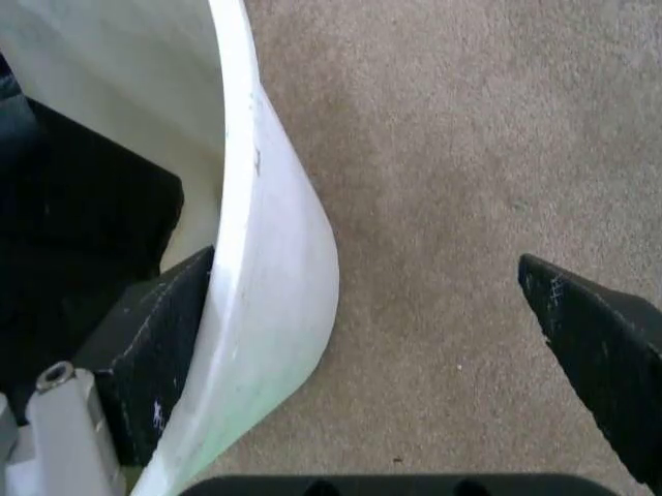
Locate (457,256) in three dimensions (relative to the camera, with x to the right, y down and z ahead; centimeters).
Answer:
(13.0, 0.5, 33.1)

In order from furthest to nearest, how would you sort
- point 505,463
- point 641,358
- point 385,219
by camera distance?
point 385,219 → point 505,463 → point 641,358

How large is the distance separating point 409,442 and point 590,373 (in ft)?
0.840

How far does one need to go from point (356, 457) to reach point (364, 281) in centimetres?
13.1

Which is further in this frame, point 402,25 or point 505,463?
point 402,25

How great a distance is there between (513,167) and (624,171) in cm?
9.1

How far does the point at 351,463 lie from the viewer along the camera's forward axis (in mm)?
329

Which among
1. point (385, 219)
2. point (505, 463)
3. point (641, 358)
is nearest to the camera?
point (641, 358)

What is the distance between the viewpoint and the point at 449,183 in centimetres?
34.4

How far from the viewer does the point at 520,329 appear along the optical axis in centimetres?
30.5

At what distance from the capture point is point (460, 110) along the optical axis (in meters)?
0.353

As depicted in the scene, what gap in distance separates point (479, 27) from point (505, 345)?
0.254m

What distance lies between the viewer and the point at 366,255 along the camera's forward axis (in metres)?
0.357

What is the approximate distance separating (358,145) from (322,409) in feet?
0.720

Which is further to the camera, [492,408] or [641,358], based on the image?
[492,408]

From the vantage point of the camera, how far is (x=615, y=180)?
302 millimetres

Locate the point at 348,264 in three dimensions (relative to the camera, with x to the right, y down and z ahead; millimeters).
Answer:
(24, 11, 361)

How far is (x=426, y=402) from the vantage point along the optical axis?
318 mm

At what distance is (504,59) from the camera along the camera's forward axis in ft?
1.143

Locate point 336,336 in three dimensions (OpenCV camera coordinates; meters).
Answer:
(0.011, 0.068, 0.354)

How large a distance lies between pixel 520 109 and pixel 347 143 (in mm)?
181

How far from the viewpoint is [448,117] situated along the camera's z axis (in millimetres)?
356

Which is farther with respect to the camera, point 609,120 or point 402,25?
point 402,25
